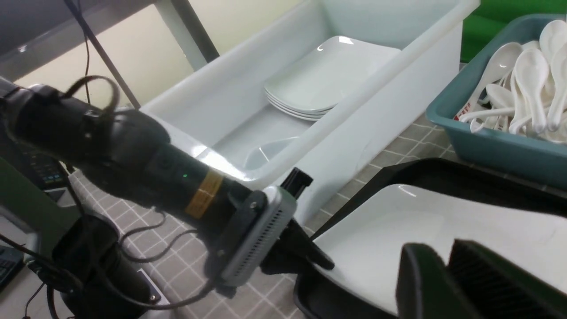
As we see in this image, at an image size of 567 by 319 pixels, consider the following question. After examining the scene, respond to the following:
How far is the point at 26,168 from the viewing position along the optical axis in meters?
0.84

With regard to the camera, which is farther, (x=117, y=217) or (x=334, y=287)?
(x=117, y=217)

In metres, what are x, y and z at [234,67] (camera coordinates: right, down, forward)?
(-0.120, -0.210, 0.850)

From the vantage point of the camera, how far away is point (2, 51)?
0.95 m

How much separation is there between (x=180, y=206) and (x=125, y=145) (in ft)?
0.23

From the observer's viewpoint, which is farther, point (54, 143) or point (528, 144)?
point (528, 144)

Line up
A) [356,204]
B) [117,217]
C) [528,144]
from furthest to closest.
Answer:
[117,217] → [356,204] → [528,144]

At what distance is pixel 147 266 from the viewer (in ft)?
2.06

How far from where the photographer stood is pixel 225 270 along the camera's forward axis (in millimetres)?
309

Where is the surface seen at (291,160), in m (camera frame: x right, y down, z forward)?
(0.000, -0.008, 0.500)

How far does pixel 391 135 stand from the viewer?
0.65 m

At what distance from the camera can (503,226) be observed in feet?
1.57

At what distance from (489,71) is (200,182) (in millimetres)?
483

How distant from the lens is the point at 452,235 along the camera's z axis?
0.49 metres

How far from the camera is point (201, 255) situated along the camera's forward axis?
0.61m

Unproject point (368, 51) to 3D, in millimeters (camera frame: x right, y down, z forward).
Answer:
(162, -243, 849)

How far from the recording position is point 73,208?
510 mm

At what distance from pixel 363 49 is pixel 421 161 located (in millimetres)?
364

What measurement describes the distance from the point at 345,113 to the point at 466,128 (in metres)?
0.15

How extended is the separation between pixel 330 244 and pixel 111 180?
0.26 metres

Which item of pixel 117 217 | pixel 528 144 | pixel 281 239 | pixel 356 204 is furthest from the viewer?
pixel 117 217

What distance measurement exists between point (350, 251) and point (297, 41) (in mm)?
594

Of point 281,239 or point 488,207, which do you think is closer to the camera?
point 281,239
